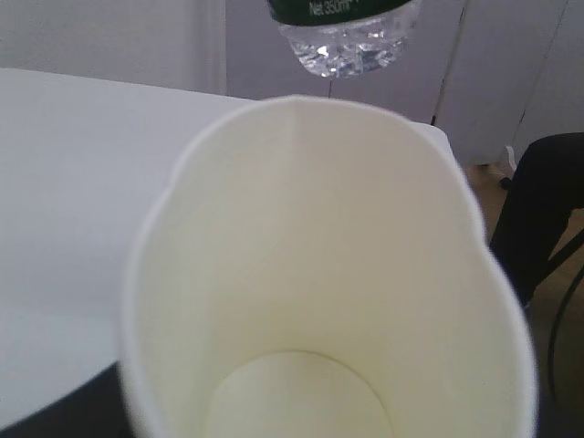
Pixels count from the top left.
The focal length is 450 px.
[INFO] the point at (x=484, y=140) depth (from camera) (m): 1.892
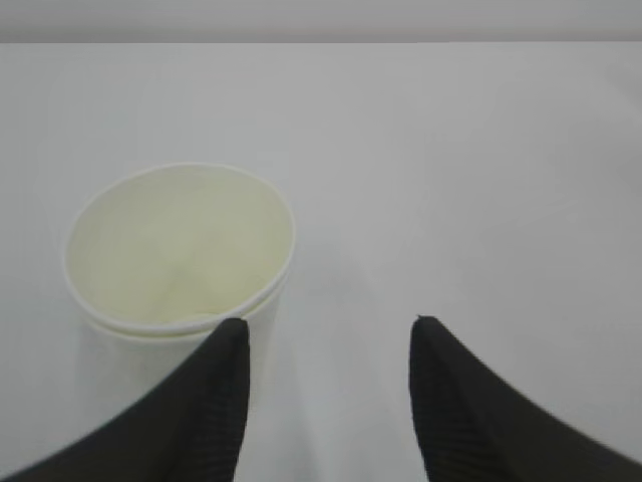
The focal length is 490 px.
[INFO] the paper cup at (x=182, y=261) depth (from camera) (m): 0.201
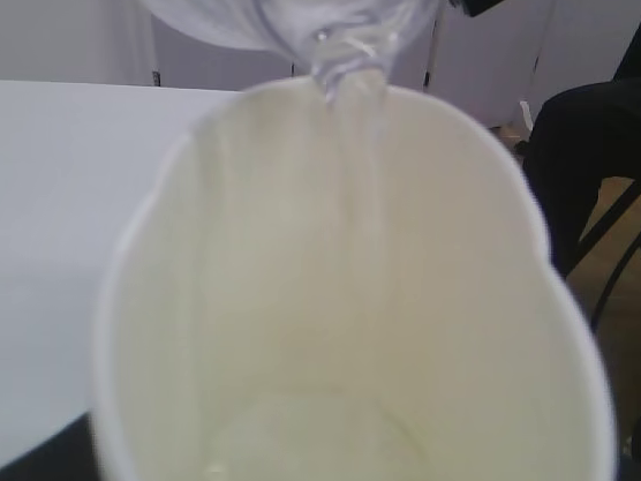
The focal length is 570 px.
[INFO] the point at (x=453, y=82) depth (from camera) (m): 1.784
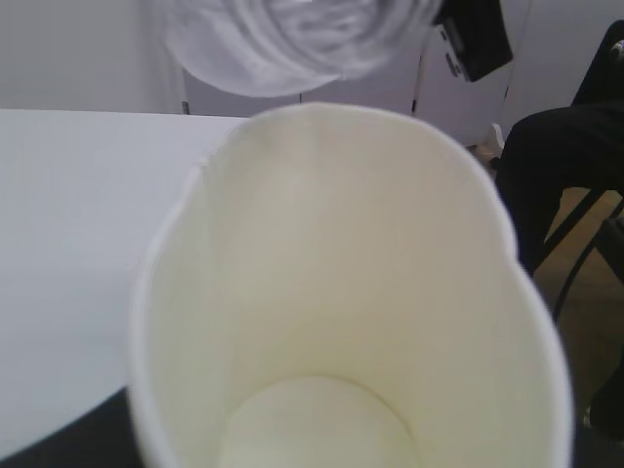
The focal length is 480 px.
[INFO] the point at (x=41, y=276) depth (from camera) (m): 0.314
